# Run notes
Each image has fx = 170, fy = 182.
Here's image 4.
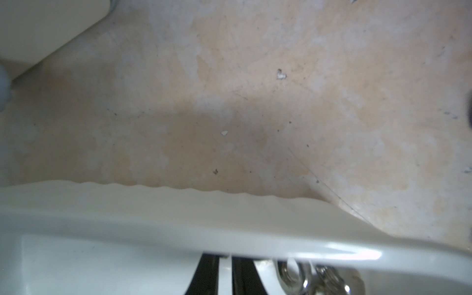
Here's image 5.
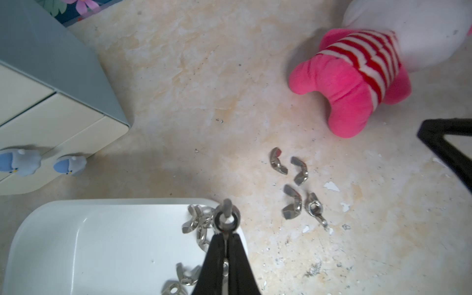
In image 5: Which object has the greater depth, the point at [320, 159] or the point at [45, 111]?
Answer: the point at [320, 159]
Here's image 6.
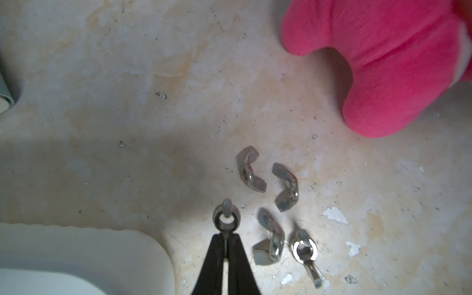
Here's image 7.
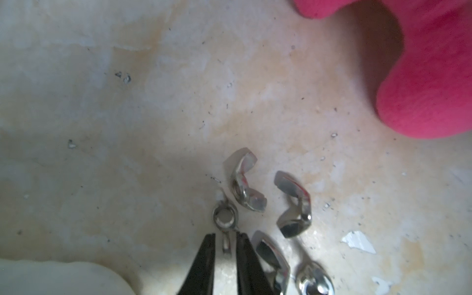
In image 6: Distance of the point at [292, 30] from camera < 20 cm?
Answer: yes
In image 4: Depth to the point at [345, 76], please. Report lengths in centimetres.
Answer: ~9.4 cm
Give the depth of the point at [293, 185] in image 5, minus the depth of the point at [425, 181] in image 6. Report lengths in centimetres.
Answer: 9.0 cm
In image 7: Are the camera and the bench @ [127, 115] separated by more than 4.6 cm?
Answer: yes
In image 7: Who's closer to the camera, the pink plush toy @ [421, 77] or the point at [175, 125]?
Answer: the pink plush toy @ [421, 77]
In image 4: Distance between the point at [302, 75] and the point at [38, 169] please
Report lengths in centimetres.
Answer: ~17.9 cm
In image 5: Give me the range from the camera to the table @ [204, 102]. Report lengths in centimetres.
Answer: ~24.6 cm
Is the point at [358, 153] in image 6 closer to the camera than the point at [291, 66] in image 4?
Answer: no
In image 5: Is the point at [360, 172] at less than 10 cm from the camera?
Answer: no
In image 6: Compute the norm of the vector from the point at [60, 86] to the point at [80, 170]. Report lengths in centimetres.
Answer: ~7.4 cm
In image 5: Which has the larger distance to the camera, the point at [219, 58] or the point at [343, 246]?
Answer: the point at [219, 58]
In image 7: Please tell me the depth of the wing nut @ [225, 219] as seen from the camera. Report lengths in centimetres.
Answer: ~10.0 cm
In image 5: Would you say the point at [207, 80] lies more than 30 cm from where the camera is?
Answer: no
